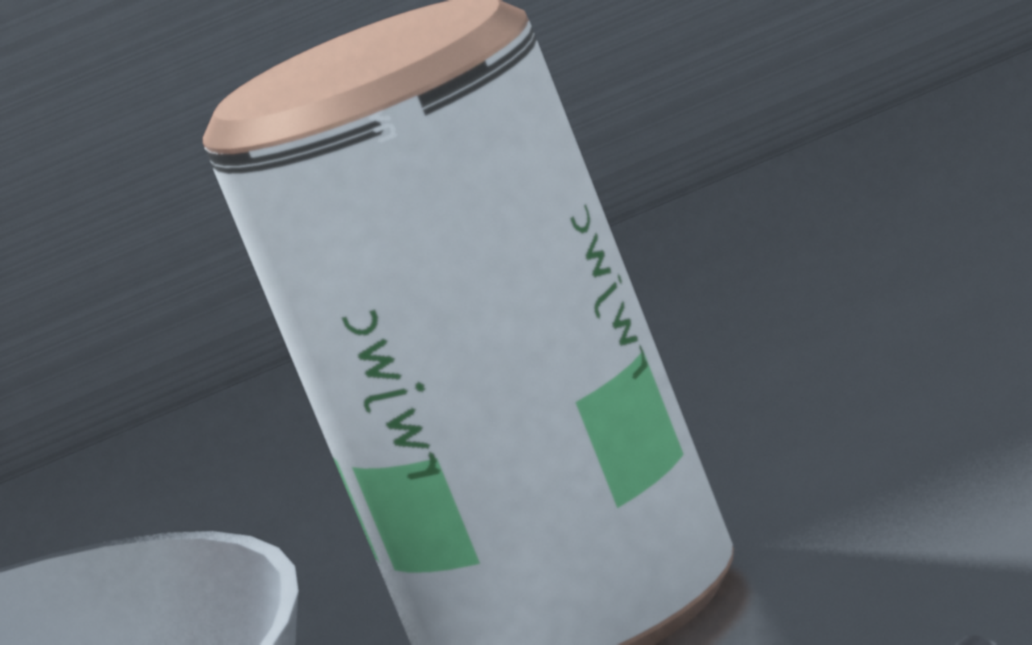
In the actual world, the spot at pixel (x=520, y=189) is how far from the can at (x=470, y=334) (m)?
~0.028 m.
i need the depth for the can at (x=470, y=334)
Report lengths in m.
~0.692 m.
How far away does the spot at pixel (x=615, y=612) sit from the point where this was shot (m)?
~0.708 m.
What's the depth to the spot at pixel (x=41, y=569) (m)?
~0.760 m.
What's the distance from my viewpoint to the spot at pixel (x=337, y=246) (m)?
~0.690 m.
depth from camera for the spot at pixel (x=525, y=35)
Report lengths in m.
~0.702 m.
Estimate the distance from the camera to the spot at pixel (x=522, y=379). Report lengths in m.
~0.696 m.
